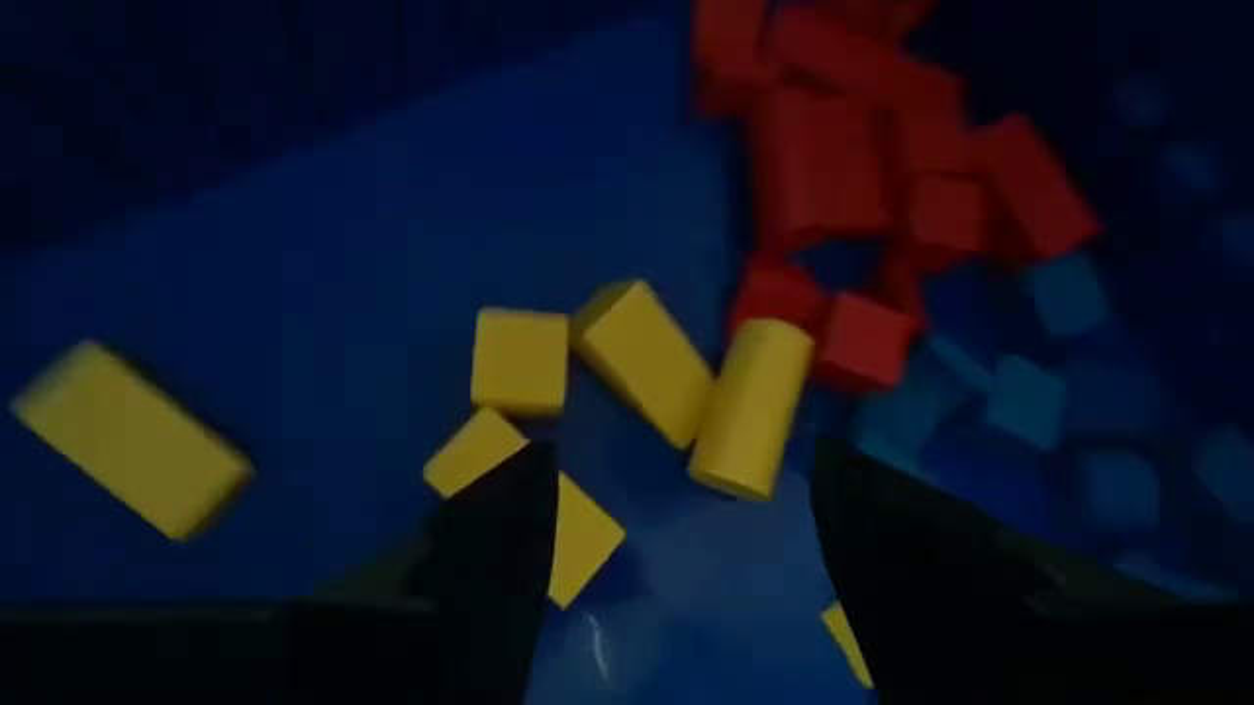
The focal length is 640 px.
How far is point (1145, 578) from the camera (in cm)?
24.1
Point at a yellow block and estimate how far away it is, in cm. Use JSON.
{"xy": [93, 410], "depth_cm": 19.3}
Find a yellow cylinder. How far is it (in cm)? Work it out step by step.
Location: (737, 453)
Endpoints: (712, 395), (791, 418)
Span in the image = sqrt((791 - 712)**2 + (418 - 395)**2) = 82 px
Actual span ~ 2.9 cm
Distance = focal length * actual span / span in the image = 640 * 2.9 / 82 = 22.6 cm
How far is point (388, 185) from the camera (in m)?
0.242
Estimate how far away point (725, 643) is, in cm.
22.7
